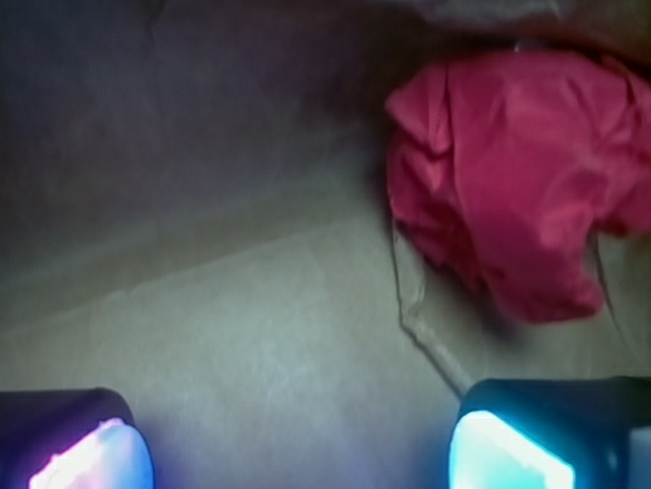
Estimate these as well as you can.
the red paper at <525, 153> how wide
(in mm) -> 46
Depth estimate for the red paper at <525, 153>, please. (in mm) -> 60
